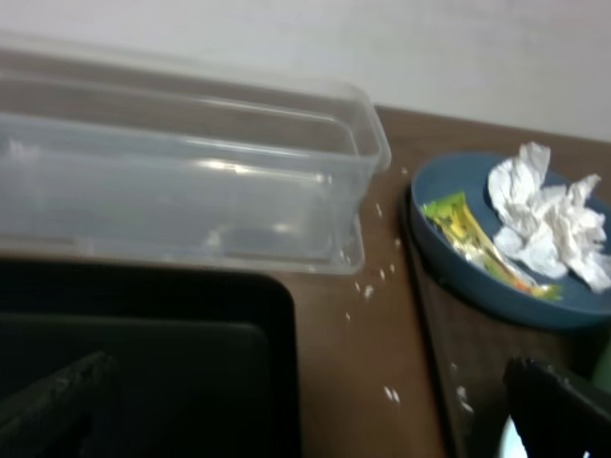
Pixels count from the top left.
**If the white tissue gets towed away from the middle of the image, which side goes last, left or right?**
left

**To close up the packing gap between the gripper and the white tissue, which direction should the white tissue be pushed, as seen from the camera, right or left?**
left

